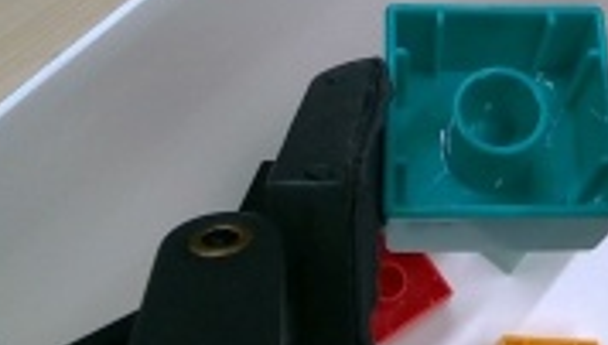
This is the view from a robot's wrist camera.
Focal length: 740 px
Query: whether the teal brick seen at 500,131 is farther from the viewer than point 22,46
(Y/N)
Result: N
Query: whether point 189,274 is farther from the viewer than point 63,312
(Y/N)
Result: N
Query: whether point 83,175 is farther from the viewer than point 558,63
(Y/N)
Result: Y
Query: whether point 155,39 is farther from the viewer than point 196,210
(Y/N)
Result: N
